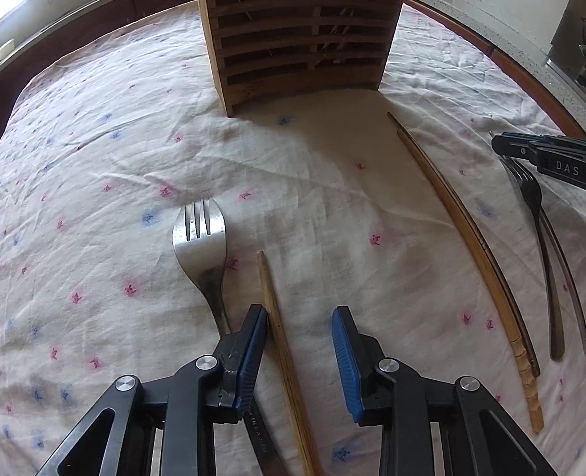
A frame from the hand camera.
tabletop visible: YES
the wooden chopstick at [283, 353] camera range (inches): 5
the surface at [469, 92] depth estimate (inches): 9
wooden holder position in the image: [301, 24]
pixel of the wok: no wok visible
